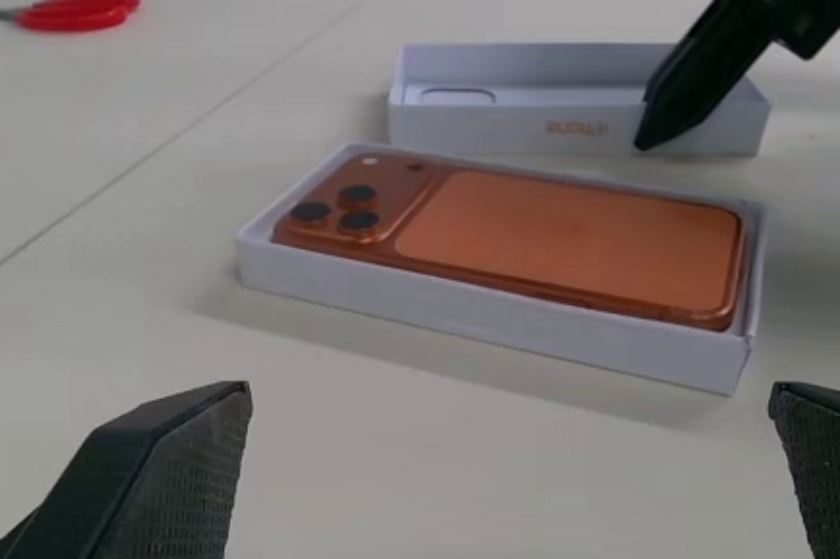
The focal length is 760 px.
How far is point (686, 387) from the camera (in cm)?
22.8
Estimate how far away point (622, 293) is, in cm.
23.7
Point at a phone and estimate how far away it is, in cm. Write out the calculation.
Position in the image: (637, 254)
Opposite edges: (305, 197), (740, 272)
Size in pixels = sqrt((740 - 305)^2 + (272 - 197)^2) = 441 px
Actual size ≈ 15.9 cm
Depth = focal length * actual size / size in pixels = 760 * 15.9 / 441 = 27.4 cm
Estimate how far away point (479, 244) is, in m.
0.263
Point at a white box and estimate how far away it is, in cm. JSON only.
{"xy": [659, 351], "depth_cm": 22.7}
